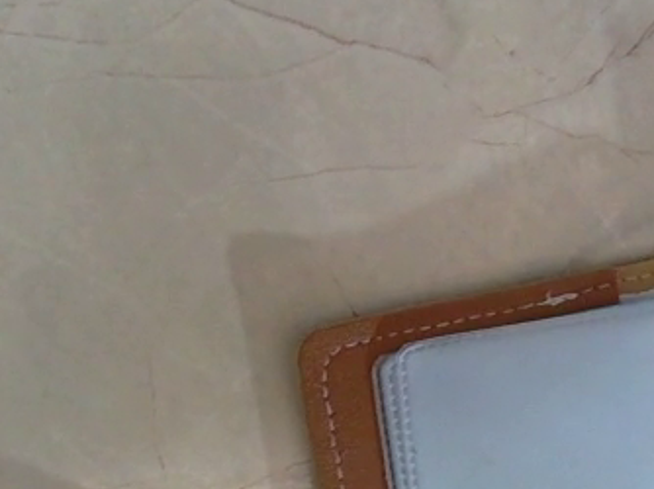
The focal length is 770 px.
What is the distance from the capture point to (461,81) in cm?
12.7

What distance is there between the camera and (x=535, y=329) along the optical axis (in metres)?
0.129

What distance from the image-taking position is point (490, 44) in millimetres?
127

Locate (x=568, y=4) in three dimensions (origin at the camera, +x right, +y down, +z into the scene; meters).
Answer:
(0.040, -0.039, 0.128)

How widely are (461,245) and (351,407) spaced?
0.109 feet

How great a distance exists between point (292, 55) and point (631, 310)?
2.81 inches

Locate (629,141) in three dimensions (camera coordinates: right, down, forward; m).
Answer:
(0.053, -0.018, 0.134)

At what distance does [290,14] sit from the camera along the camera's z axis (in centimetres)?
12.1

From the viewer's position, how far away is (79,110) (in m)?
0.118

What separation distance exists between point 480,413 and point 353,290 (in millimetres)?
30

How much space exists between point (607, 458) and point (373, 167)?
6.6 cm

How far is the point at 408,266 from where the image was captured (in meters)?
0.130

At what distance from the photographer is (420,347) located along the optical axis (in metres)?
0.127

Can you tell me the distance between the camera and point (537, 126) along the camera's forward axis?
13.0 cm

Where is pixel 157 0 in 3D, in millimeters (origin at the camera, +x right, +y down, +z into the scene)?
(-25, -35, 117)

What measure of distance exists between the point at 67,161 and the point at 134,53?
0.061 feet

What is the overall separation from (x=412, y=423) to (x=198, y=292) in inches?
1.65

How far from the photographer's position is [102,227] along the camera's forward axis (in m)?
0.121
